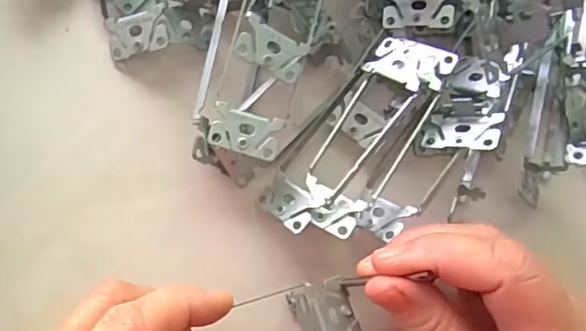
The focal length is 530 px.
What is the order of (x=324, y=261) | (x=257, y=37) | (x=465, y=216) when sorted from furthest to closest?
(x=465, y=216), (x=324, y=261), (x=257, y=37)

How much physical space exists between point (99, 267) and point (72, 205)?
0.03 metres

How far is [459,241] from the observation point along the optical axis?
0.21m

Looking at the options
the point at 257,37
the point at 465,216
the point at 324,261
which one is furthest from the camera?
the point at 465,216

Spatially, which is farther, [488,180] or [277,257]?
[488,180]

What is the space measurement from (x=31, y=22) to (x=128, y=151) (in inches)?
3.25

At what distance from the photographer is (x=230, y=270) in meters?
0.26

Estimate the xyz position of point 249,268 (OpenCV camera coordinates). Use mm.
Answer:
(-23, 53, 266)

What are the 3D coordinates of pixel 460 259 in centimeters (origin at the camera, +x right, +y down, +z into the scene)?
(6.2, 3.6, 21.0)

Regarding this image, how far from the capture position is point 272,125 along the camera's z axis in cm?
25.3

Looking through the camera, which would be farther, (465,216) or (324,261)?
(465,216)

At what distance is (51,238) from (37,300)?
0.101 feet

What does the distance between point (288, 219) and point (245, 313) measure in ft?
0.18

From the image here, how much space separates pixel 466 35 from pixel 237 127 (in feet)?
0.42

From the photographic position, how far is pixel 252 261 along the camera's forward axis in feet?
0.88

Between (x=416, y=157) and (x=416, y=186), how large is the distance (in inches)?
0.66

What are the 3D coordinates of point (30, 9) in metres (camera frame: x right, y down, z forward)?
(-0.135, -0.080, 0.259)

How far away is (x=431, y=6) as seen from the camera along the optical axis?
0.931 ft

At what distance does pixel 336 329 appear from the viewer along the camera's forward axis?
0.811ft

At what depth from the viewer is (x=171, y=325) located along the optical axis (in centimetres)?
19.5

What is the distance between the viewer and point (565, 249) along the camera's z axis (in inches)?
12.23

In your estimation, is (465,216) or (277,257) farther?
(465,216)

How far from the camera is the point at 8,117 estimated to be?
24.6cm
